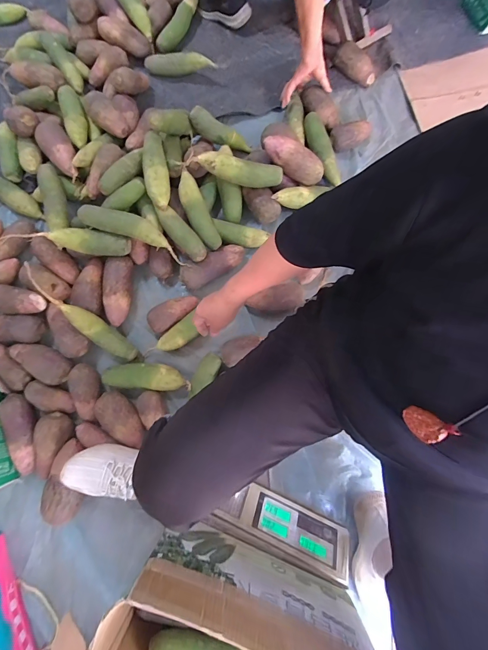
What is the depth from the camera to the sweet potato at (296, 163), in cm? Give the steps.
Edges: (265, 137), (320, 180)
Actual size parallel to the image plane ≈ 17.7 cm
Size in the image = √((320 − 265)² + (180 − 137)²) = 70 px
Focal length ≈ 320 px
Depth = focal length × actual size ÷ size in the image = 320 × 17.7 ÷ 70 = 80.9 cm
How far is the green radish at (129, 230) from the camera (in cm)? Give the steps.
Edges: (77, 212), (175, 253)
Actual size parallel to the image plane ≈ 25.8 cm
Size in the image = √((175 − 77)² + (253 − 212)²) = 106 px
Depth = focal length × actual size ÷ size in the image = 320 × 25.8 ÷ 106 = 77.9 cm
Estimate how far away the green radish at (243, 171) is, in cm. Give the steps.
Edges: (192, 157), (281, 182)
Actual size parallel to the image plane ≈ 23.0 cm
Size in the image = √((281 − 192)² + (182 − 157)²) = 92 px
Depth = focal length × actual size ÷ size in the image = 320 × 23.0 ÷ 92 = 80.0 cm
